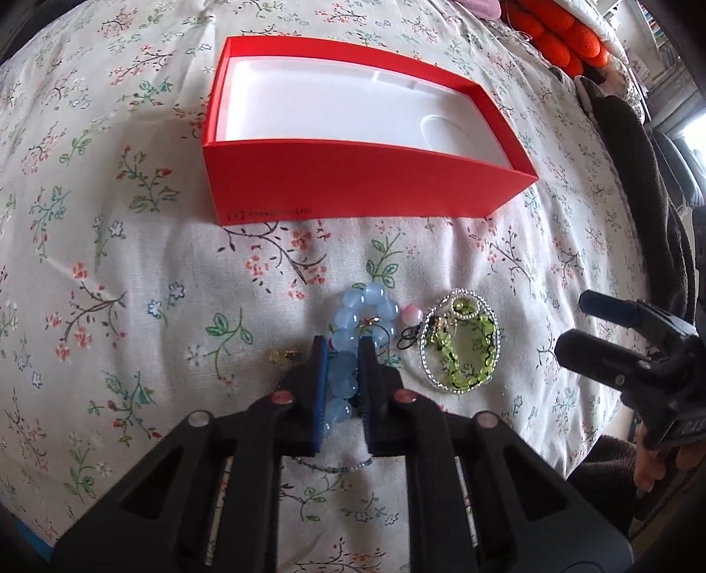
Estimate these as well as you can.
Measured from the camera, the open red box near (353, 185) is 115 millimetres away.
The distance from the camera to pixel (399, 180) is 116 millimetres.
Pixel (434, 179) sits 118 millimetres from the camera.
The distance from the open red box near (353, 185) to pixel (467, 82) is 139 millimetres.
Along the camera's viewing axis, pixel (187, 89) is 132 millimetres out.
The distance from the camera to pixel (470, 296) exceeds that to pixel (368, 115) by 35 millimetres.
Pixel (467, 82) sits 145 millimetres from the camera.
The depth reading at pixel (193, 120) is 129 millimetres.
